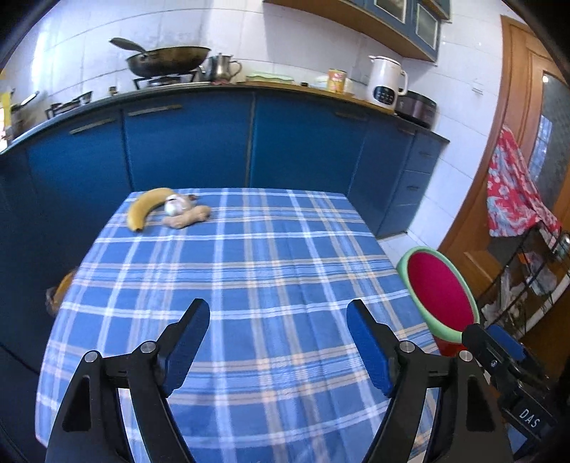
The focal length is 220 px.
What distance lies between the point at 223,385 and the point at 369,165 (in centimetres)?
98.5

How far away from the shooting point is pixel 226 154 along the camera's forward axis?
2.041ft

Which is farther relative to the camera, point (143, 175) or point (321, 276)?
point (143, 175)

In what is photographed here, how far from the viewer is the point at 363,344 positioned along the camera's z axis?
88mm

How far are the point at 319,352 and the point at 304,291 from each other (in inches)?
3.64

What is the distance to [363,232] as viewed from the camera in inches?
16.98

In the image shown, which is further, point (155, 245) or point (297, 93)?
point (297, 93)

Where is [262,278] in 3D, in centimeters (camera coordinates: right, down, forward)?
(-2.5, 4.9, 30.9)

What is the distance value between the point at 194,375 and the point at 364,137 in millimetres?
938

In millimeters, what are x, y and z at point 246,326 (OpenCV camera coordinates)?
(-40, 99, 247)

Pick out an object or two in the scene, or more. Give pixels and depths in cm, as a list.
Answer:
- garlic bulb (174, 206): 37.6 cm
- table (249, 285): 29.6 cm
- banana (144, 208): 37.1 cm

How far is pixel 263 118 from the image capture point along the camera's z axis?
589 millimetres

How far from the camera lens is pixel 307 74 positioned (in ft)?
3.144

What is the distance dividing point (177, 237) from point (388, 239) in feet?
4.569

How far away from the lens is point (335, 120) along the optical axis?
2.236 feet

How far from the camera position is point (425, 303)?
498 millimetres

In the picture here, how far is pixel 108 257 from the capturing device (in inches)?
11.33

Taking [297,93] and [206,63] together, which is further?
[206,63]
